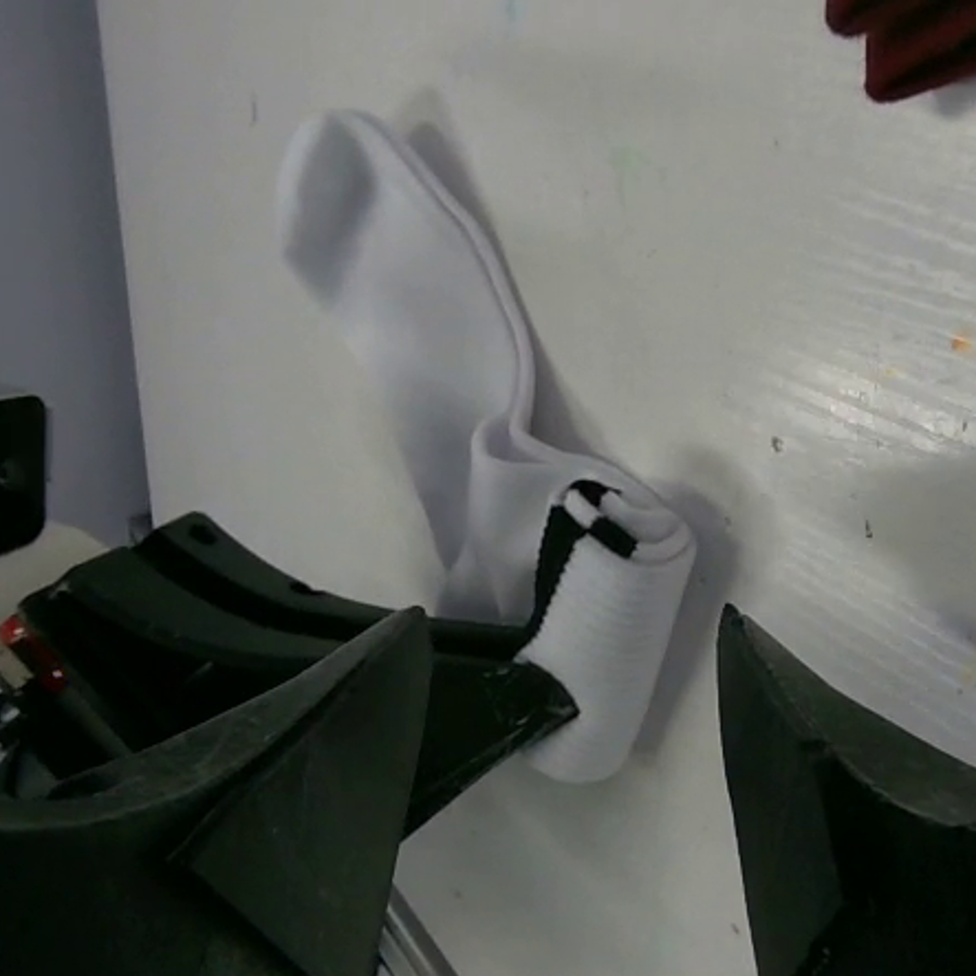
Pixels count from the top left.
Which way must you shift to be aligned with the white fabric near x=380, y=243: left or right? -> Left.
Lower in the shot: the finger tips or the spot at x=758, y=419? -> The finger tips.
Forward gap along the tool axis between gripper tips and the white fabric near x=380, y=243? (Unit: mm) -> 162 millimeters.
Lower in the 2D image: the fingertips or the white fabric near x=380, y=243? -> The fingertips.
